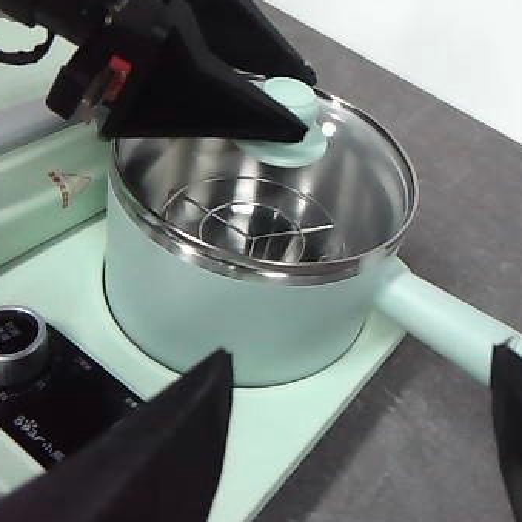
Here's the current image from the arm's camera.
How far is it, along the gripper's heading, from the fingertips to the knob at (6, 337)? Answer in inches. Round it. 7 in from the fingertips.
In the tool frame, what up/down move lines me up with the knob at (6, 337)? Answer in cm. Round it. It's 10 cm down in the gripper's frame.
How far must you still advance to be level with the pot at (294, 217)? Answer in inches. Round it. About 11 in.
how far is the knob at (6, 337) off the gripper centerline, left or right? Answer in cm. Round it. Maybe 16 cm to the left.
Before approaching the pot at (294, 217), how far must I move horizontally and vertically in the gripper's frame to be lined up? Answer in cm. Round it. You'd move 4 cm to the left and 9 cm down.
